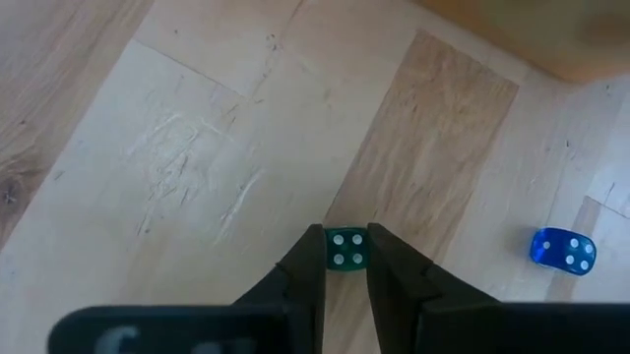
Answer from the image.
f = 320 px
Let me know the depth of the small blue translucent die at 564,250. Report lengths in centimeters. 10.9 cm
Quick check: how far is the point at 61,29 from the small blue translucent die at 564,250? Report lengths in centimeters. 18.7 cm
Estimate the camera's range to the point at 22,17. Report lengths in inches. 4.1 in
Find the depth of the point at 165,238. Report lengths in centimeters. 10.6 cm
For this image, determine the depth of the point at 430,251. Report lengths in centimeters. 11.6 cm
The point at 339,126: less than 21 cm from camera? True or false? True
